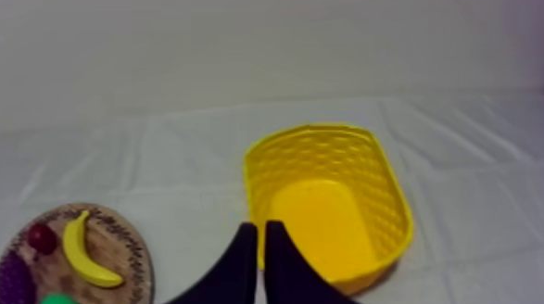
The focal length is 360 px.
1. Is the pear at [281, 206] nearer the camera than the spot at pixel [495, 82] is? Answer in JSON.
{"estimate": null}
